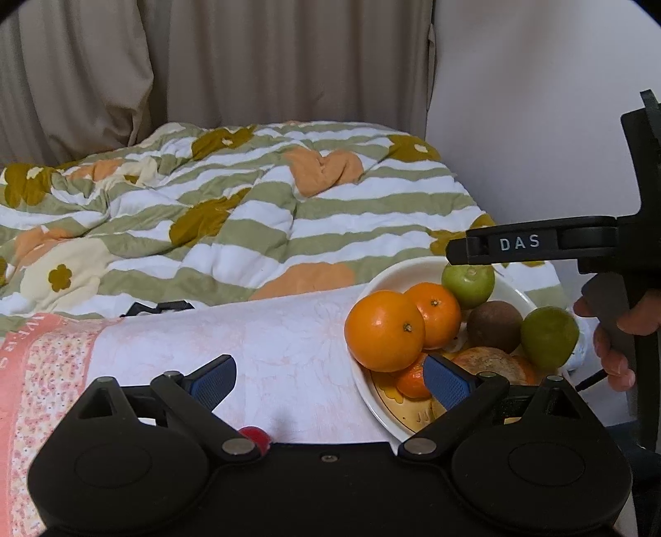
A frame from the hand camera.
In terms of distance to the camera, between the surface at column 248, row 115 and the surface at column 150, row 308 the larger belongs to the surface at column 248, row 115.
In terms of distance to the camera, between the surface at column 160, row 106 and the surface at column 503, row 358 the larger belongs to the surface at column 160, row 106.
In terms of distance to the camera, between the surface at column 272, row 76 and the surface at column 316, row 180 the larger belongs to the surface at column 272, row 76.
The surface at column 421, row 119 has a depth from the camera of 44.8in.
